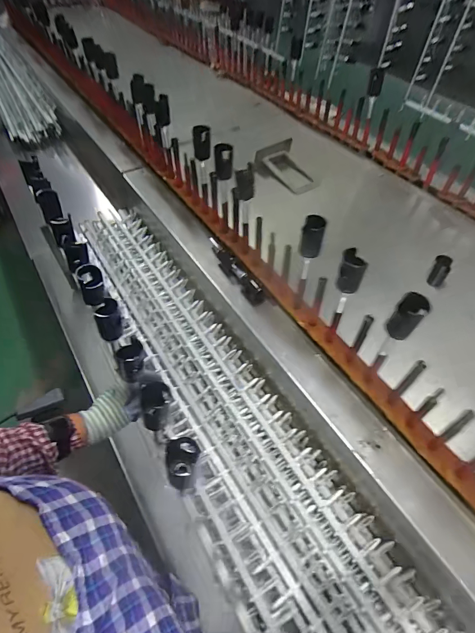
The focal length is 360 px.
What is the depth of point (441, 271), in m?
0.847
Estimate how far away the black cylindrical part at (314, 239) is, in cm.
64.8
